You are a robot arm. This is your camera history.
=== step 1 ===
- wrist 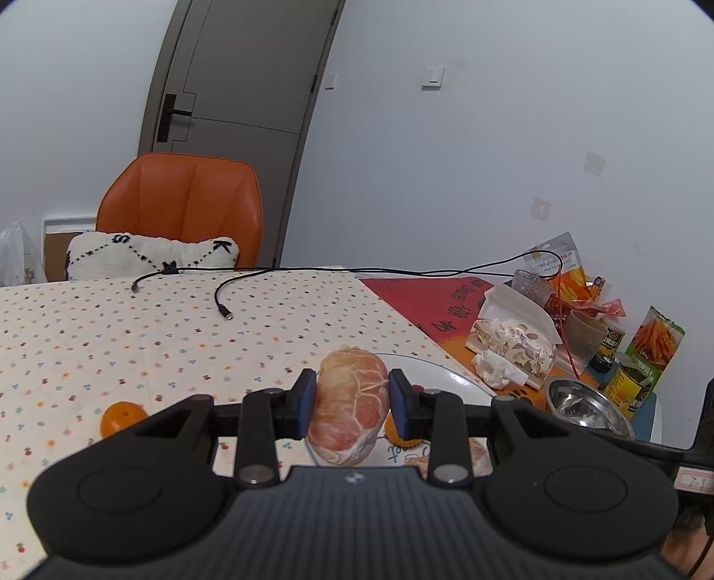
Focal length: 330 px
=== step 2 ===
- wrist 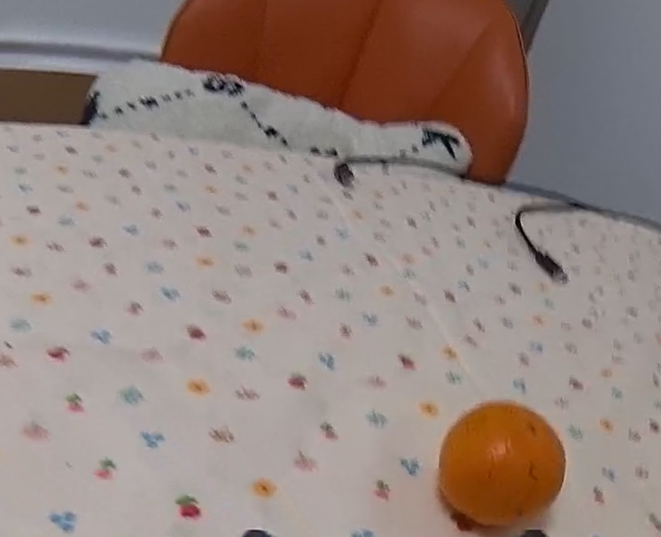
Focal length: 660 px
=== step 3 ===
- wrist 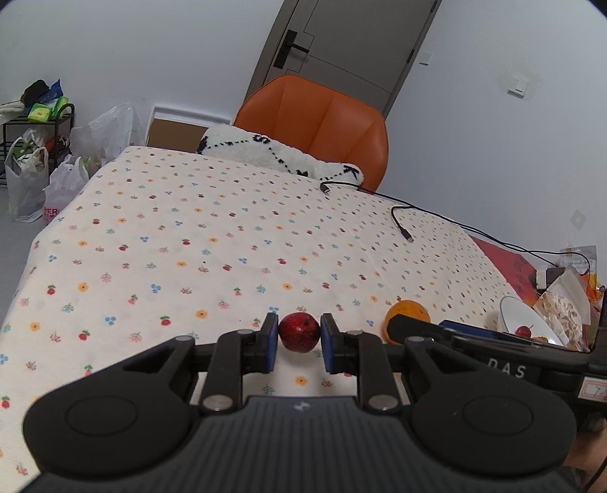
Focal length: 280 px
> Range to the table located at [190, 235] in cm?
~24 centimeters
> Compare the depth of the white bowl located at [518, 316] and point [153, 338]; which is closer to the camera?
point [153, 338]
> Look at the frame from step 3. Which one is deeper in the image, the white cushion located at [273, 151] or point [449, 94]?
point [449, 94]
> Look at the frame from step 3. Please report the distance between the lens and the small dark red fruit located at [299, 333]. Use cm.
~14 centimeters
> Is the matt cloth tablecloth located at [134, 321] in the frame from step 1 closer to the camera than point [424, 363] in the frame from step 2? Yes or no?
no
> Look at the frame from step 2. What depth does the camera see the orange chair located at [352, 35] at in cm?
~87 centimeters
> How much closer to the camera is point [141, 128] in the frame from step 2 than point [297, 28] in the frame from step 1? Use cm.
58 centimeters
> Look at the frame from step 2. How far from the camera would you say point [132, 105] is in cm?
~75 centimeters
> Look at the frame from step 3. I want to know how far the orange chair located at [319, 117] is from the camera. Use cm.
~83 centimeters
